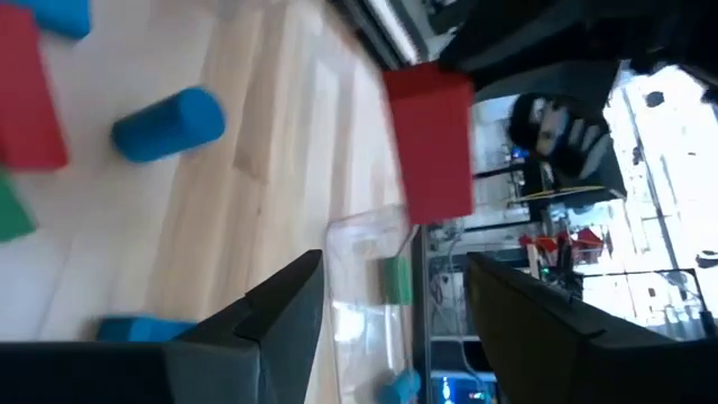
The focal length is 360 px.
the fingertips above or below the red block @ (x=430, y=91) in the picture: Below
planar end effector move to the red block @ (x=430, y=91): Right: 11 millimetres, then up: 48 millimetres
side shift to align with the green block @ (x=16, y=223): Left: 161 millimetres
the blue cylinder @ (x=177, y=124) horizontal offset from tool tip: Left: 108 millimetres
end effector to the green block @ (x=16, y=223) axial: 44 millimetres
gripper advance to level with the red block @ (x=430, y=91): 38 millimetres
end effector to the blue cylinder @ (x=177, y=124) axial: 90 millimetres
